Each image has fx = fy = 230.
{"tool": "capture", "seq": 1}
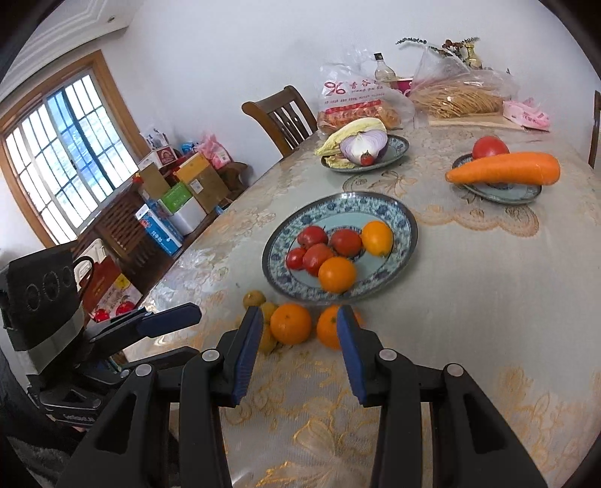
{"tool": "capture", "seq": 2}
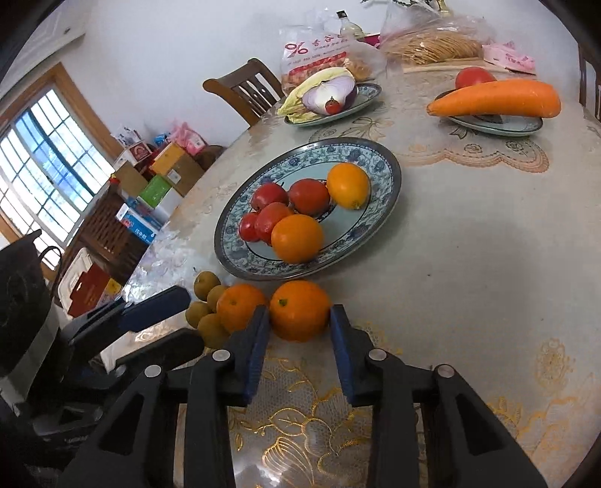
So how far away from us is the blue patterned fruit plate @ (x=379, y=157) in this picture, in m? Approximately 0.183 meters
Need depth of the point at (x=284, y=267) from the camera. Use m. Approximately 0.159 meters
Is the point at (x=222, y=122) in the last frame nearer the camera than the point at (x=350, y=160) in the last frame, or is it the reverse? The point at (x=350, y=160) in the last frame
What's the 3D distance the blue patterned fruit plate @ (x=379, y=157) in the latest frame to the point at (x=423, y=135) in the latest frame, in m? Approximately 0.078 meters
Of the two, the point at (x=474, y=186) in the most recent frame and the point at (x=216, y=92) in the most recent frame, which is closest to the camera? The point at (x=474, y=186) in the most recent frame
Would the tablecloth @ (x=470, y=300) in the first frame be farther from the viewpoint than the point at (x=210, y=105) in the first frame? No
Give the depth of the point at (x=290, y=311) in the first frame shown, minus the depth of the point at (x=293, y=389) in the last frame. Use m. 0.068 meters
